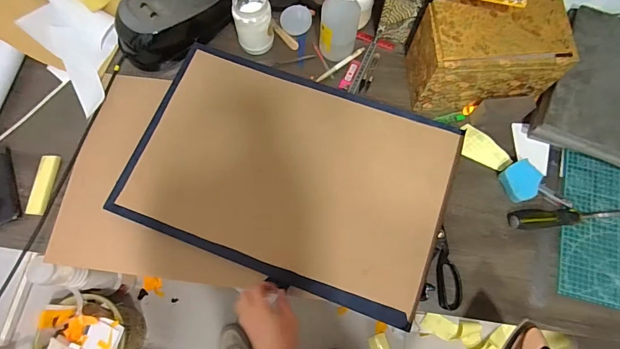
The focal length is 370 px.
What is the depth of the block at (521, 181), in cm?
69.5
